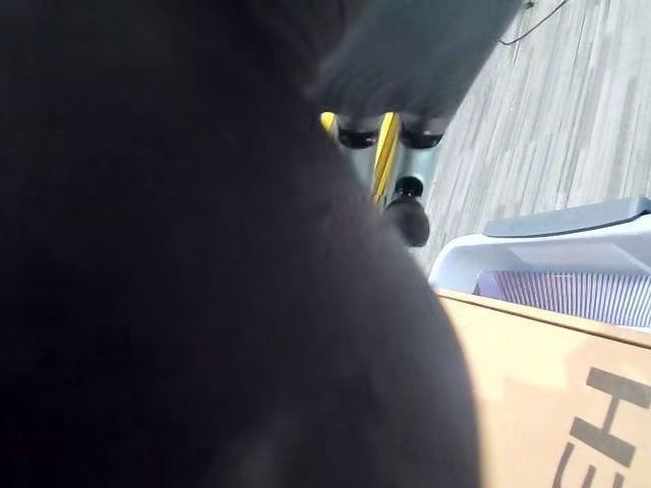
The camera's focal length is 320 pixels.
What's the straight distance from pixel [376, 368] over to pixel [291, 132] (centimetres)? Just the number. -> 5.0
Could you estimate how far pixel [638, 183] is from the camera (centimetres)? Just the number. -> 73.0
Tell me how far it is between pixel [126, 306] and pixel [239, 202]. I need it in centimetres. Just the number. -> 2.5
